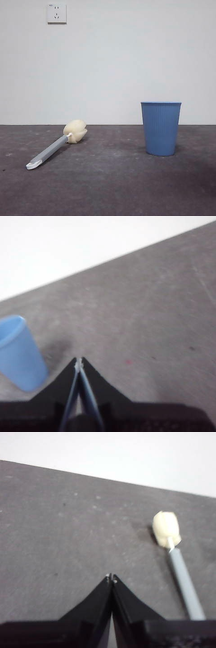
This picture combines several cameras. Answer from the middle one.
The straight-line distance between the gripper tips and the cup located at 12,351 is 0.18 m.
